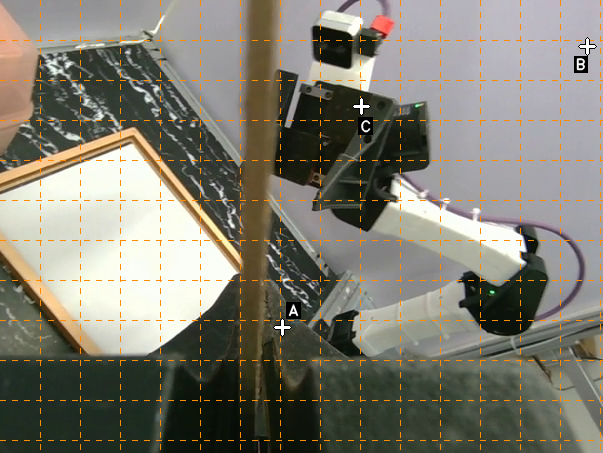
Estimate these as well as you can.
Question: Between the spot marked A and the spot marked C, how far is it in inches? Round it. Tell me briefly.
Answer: About 13 in, straight-line.

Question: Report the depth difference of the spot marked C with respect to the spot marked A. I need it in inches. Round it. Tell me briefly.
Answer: Depth difference is 11 in.

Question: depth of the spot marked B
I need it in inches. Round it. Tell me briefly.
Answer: Around 26 in.

